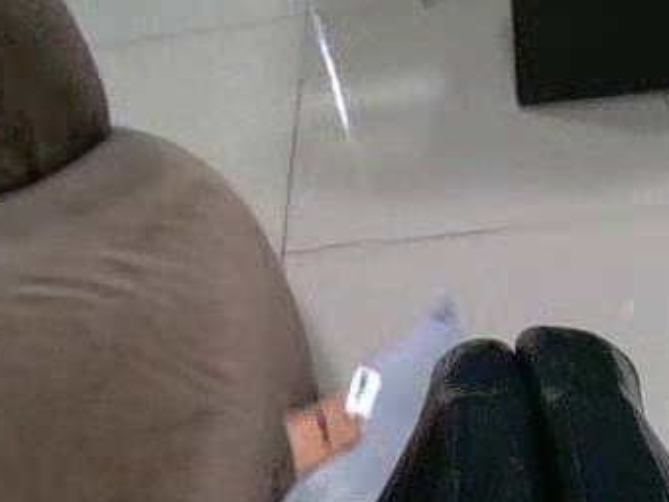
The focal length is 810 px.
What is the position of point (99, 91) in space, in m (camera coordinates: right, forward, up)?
(-0.190, 0.700, 0.130)

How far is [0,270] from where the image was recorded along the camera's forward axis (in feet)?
1.97

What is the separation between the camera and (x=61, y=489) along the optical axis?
0.48 meters

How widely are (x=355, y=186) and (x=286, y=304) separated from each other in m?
0.47

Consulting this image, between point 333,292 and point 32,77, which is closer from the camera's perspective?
point 32,77

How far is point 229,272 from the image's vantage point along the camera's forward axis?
59.6cm

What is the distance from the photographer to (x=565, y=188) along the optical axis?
3.328 ft

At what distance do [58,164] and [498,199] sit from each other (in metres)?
0.55

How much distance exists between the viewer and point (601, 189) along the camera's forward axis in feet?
3.28

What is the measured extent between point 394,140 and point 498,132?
0.477ft

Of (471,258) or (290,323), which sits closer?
(290,323)

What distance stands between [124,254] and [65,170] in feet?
0.40

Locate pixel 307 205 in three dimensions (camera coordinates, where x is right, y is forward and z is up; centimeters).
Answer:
(-3.2, 108.4, 5.9)

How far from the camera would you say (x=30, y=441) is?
50.1 centimetres

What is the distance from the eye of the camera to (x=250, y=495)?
498 millimetres

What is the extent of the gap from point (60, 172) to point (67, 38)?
10.3 centimetres

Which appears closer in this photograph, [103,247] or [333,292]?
[103,247]

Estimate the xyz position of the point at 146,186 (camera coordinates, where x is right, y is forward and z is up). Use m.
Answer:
(-0.142, 0.646, 0.049)

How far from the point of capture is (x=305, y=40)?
130.4cm

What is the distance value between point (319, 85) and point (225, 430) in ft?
2.64

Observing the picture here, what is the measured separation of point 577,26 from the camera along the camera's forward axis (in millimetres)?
1000
